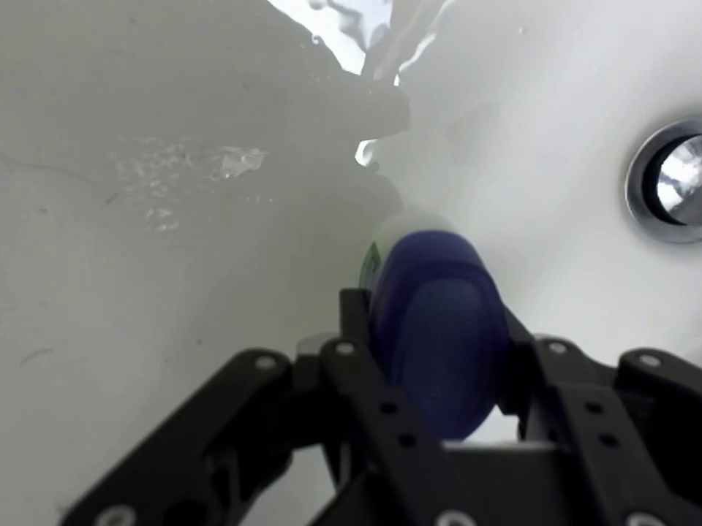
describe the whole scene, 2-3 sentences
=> A black gripper is around a container with a dark blue rounded top, seen from above. Below it is a wet, pale basin with a round metal drain at the right. There's a patch of bubbles or residue on the left and a few hair-like strands.
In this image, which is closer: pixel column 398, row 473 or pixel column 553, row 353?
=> pixel column 398, row 473
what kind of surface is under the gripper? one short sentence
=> It's a wet white basin, like a sink.
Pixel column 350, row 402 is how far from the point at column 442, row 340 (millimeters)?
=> about 46 millimetres
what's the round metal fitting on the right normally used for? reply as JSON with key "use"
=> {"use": "letting water drain out"}
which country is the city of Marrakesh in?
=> Morocco
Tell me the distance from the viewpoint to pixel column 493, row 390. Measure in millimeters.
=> about 141 millimetres
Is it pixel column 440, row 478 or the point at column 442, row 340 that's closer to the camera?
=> pixel column 440, row 478
